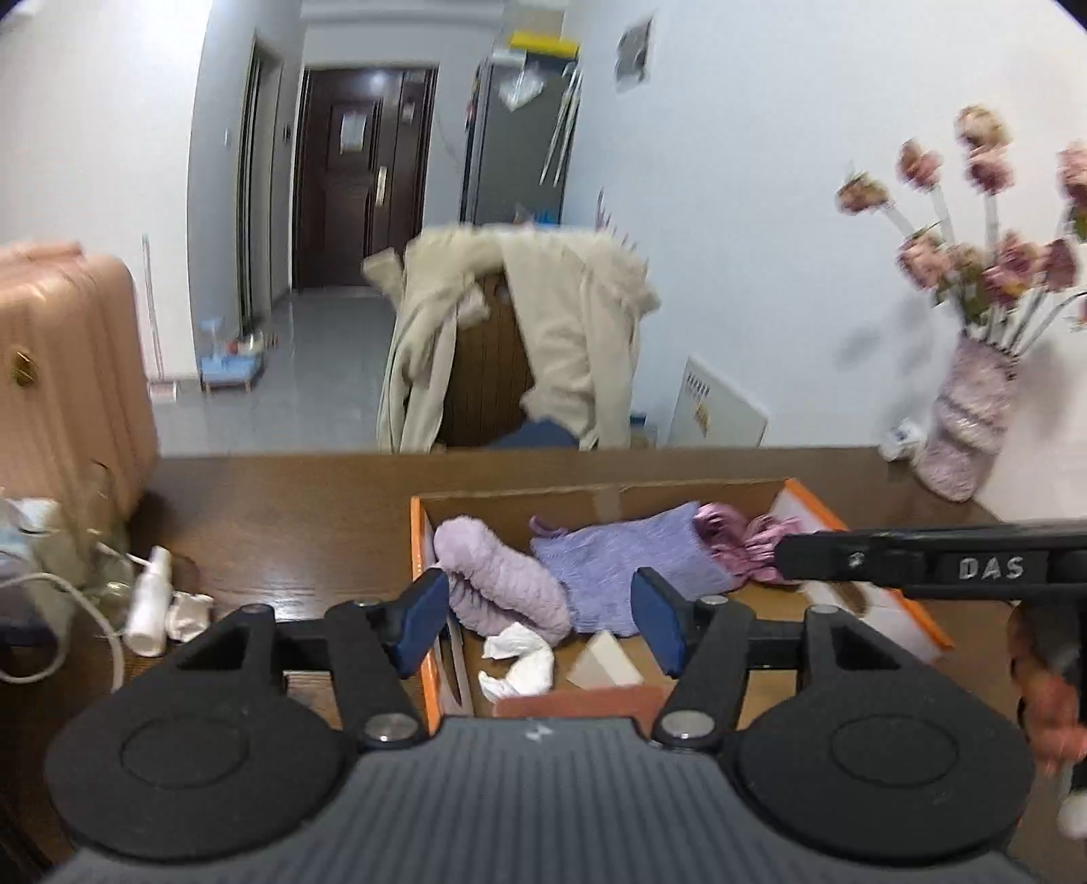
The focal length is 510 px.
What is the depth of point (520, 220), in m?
2.54
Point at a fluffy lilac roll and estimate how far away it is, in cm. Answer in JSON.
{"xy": [502, 577], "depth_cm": 30.2}
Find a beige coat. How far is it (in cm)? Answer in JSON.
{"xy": [530, 340], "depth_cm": 100.4}
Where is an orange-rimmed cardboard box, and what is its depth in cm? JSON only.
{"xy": [877, 611], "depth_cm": 31.1}
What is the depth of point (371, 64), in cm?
314.4
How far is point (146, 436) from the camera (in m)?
0.36
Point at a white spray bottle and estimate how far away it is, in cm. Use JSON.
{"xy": [149, 598], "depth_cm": 26.1}
